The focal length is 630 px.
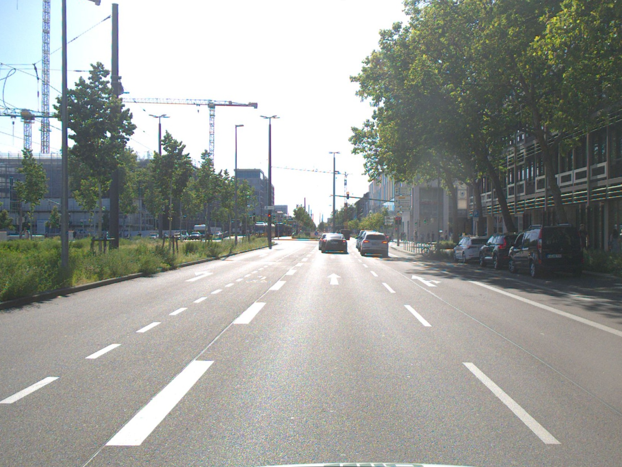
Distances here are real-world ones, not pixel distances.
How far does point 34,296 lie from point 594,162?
3870 cm

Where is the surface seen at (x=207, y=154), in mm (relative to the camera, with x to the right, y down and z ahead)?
(-6506, -4733, 39755)

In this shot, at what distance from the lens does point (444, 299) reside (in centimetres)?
1421

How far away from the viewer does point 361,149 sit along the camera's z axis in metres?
52.8

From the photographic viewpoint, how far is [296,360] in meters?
7.52

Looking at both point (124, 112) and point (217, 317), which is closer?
point (217, 317)

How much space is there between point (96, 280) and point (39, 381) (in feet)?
34.1

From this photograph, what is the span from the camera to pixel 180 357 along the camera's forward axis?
24.5 ft

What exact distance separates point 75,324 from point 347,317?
4391 mm

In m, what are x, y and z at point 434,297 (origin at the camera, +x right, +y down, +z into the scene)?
(2.90, 1.43, 14.62)

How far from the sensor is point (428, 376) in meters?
6.53

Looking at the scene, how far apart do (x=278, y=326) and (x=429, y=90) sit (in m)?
23.0

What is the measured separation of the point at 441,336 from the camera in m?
9.20

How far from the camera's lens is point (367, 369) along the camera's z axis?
6.94m

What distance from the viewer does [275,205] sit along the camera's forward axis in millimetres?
74731

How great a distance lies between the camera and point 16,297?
11907 millimetres

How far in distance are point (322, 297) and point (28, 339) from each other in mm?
7005

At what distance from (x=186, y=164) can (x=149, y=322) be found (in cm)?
2068

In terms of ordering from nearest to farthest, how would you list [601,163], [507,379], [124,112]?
1. [507,379]
2. [124,112]
3. [601,163]

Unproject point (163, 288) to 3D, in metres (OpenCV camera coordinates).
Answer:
(-3.67, 1.30, 15.81)

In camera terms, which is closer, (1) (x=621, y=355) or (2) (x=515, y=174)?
(1) (x=621, y=355)

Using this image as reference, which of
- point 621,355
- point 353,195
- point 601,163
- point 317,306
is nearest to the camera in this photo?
point 621,355

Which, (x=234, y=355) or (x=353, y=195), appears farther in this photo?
(x=353, y=195)
